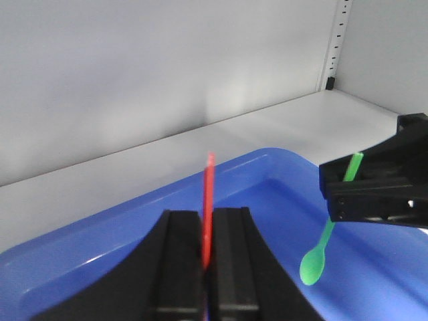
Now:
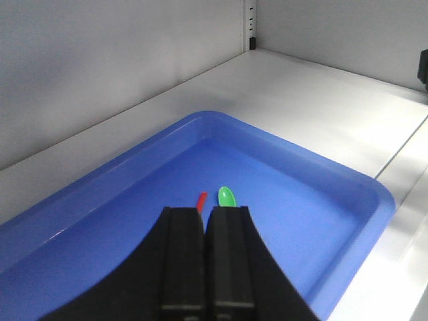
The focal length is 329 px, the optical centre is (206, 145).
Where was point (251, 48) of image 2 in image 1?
[327, 88]
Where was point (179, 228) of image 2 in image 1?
on the gripper
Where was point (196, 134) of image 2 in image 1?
[261, 171]
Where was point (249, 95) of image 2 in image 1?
[322, 138]
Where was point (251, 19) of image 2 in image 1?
[333, 58]
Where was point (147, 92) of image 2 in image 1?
[211, 117]
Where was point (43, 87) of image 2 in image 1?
[112, 96]
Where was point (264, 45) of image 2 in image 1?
[343, 87]
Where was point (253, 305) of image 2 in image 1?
on the gripper
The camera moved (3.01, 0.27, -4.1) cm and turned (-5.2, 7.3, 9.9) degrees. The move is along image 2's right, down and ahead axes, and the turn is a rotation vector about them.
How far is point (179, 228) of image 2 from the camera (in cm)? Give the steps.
Same point in image 1: it moves with the camera, so can't triangulate
Depth ≈ 10.5 cm
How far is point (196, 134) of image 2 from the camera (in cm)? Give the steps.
Same point in image 1: (261, 171)
Lens distortion: small
With the camera's turn undone = (261, 171) rotated by (5.2, -7.3, -9.9) degrees = (220, 135)
Shift in x = 220 - 196 = 24 px
Pixels from centre = 220 - 206 = 14 px
Depth = (focal length × move right - pixels from centre × move ahead) / shift = (329 × 3.01 - 14 × (-4.1)) / 24 = (990.29 - (-57.4)) / 24 = 1047.69 / 24 = 43.7 cm
